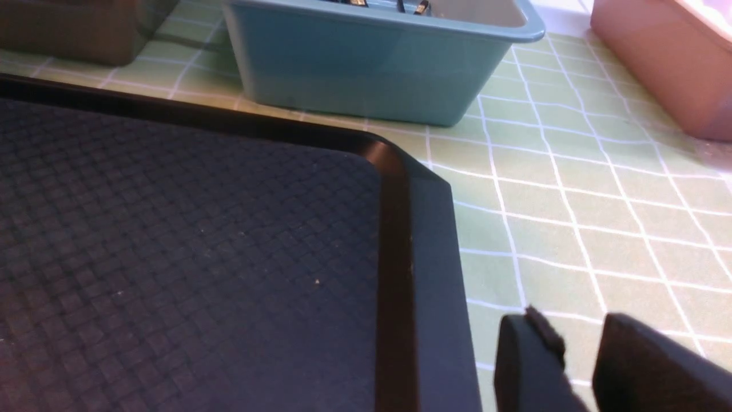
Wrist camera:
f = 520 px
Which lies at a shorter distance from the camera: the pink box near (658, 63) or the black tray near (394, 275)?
The black tray

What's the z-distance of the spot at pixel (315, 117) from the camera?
Around 38.4 cm

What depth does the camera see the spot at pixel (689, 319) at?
Around 28.8 cm

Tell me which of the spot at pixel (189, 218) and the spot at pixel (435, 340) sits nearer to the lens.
The spot at pixel (435, 340)

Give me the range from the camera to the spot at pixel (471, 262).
Around 29.6 cm

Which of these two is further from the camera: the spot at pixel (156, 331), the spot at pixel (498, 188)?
The spot at pixel (498, 188)

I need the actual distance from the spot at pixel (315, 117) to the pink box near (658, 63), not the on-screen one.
Around 32.7 cm

